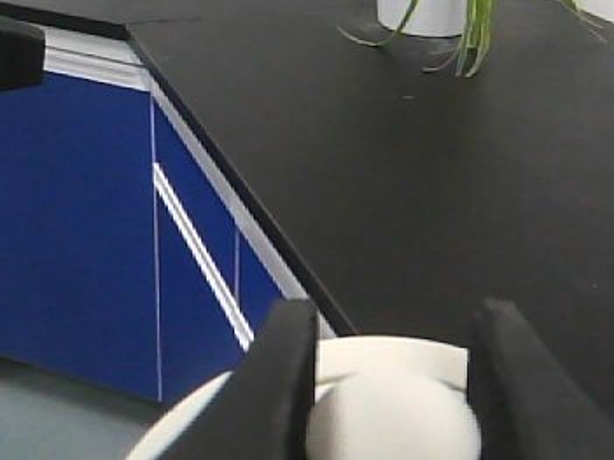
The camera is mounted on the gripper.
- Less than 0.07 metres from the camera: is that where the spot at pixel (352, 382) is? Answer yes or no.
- no
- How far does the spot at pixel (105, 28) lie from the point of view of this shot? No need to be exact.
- 122 centimetres
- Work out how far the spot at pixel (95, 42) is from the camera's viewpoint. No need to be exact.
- 125 centimetres
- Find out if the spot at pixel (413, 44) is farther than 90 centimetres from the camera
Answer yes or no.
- yes
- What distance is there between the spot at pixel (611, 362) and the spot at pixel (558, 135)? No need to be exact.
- 40 centimetres
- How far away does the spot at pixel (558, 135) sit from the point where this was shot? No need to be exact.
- 93 centimetres
